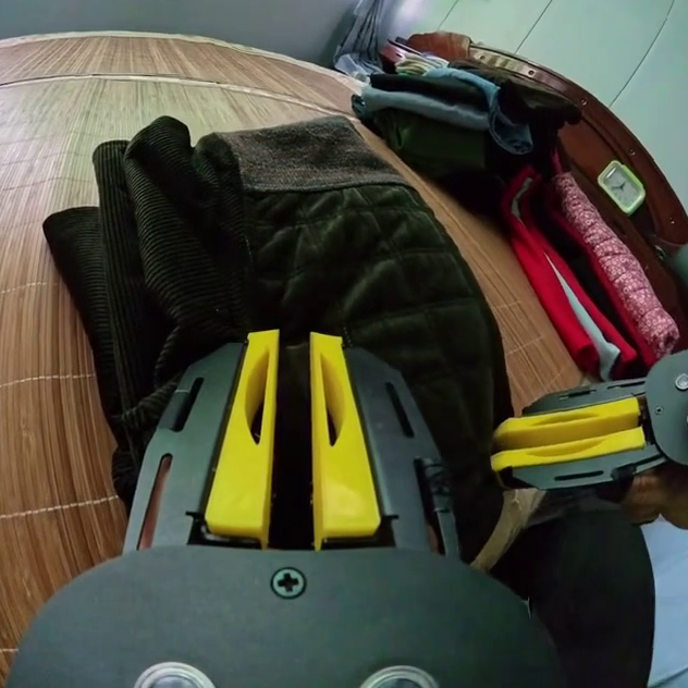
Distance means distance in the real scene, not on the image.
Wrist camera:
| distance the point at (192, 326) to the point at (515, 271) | 94.8 centimeters |
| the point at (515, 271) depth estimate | 86.5 centimeters |
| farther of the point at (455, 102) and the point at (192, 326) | the point at (455, 102) |
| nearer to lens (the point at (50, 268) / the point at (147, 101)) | the point at (50, 268) |
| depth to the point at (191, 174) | 23.8 centimeters |
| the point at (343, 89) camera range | 134.9 centimeters |
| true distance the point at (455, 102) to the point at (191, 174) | 103.2 centimeters |
